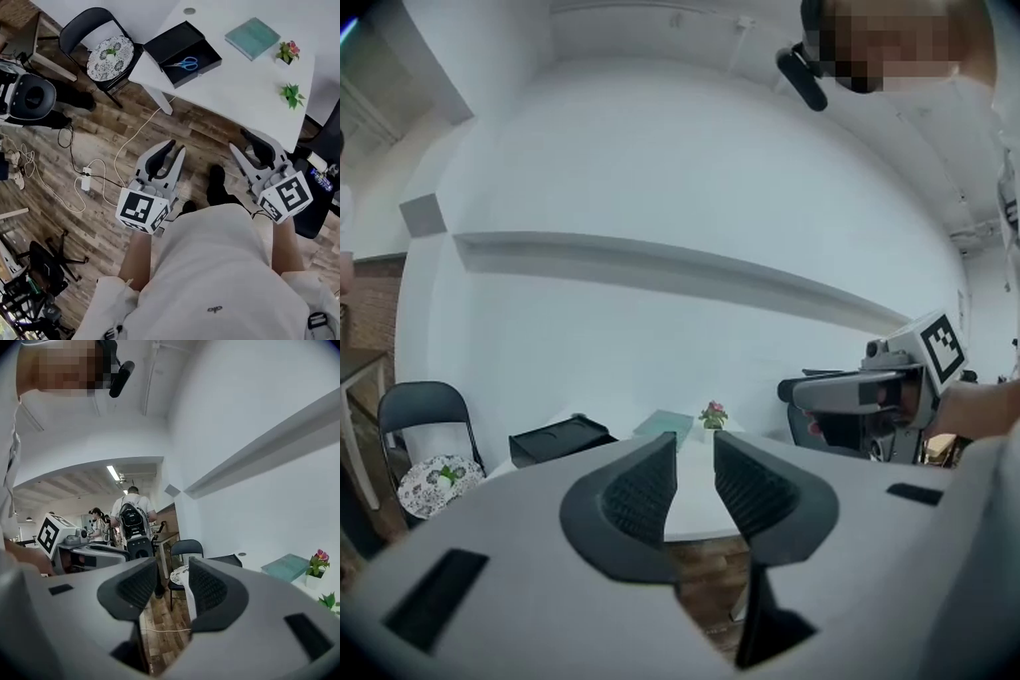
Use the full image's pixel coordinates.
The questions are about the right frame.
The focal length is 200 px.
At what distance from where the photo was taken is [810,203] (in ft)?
2.615

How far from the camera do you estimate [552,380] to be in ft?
2.721

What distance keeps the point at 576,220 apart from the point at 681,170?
494 millimetres

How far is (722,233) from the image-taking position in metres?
0.740

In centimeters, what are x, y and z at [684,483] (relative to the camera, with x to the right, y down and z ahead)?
(0.7, 37.5, 46.3)

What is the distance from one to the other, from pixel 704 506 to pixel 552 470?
0.468 meters

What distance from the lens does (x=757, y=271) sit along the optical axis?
0.838 m

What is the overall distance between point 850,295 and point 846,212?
0.527m

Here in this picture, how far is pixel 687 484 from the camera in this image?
18.08 inches

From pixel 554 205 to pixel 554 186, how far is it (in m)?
0.102

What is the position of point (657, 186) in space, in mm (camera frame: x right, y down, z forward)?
(-105, -629, 703)

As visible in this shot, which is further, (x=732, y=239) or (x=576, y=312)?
(x=576, y=312)

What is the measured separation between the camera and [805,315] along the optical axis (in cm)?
97.2

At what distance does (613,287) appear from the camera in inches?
33.33

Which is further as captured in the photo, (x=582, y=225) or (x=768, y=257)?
(x=768, y=257)

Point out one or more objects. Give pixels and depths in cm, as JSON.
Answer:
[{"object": "box", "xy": [559, 439], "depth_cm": 47.0}]

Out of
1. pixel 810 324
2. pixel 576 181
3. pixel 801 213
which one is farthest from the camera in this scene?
pixel 810 324

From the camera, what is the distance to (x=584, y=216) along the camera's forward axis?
2.205 feet
